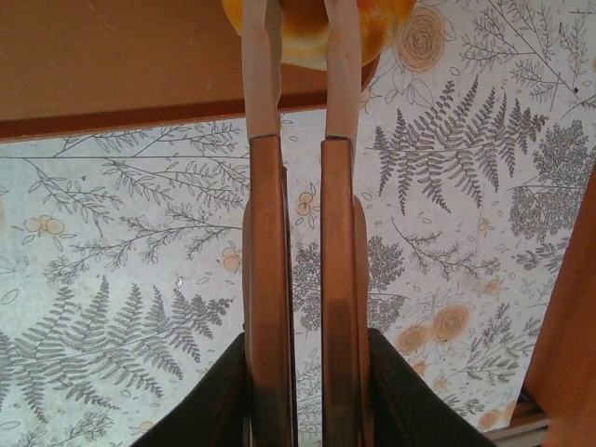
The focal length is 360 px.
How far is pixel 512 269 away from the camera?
0.33 m

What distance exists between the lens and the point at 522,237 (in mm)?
324

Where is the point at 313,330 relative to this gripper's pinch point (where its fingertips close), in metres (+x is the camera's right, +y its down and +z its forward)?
(0.009, 0.048, 0.187)

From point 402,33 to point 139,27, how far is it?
0.517ft

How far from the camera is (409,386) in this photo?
0.06m

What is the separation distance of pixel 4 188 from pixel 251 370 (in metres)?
0.19

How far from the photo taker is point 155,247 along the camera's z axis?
0.23 meters

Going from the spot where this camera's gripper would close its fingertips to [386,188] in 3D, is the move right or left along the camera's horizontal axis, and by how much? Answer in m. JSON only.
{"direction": "right", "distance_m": 0.061}

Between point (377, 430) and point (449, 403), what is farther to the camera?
point (449, 403)

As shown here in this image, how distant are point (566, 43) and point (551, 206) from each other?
133 mm

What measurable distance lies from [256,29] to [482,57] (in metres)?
0.23

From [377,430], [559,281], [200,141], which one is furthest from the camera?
[559,281]

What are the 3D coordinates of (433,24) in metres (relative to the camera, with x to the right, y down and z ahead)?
(0.088, -0.133, 0.236)

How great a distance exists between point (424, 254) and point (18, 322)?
283 millimetres

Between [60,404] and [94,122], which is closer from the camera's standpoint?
[94,122]

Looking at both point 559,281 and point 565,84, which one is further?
point 559,281

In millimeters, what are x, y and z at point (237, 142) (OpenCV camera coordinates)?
(-38, -52, 221)

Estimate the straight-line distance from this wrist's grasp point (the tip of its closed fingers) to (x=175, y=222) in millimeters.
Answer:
155

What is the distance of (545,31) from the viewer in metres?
0.26

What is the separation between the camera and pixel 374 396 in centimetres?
7.1

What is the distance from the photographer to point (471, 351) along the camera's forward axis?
13.85 inches

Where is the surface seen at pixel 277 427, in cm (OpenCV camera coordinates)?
(-0.4, 4.0, 7.1)

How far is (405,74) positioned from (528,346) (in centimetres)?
31.7

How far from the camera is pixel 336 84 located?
83 millimetres

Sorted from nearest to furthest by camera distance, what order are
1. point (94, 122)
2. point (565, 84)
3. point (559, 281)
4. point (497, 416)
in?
point (94, 122) < point (565, 84) < point (559, 281) < point (497, 416)

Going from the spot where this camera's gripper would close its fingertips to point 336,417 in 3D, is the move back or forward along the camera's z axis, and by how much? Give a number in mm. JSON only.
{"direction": "back", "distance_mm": 24}

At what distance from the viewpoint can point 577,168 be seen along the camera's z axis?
0.32 metres
